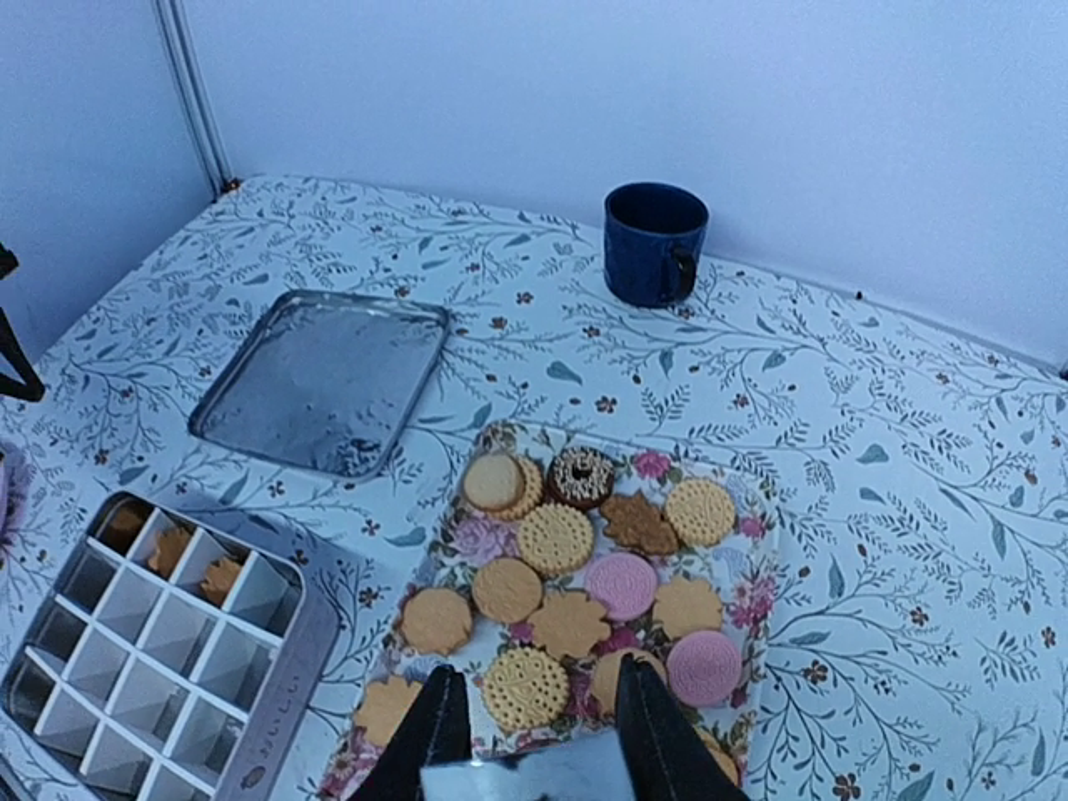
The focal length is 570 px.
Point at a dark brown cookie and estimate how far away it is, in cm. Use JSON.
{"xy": [579, 483], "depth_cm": 36.0}
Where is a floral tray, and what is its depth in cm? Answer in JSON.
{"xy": [740, 566], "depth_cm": 33.4}
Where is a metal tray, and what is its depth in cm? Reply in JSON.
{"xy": [321, 387], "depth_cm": 44.0}
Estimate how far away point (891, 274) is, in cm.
50.7
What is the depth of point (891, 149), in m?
0.42
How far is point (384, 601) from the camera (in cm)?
32.8
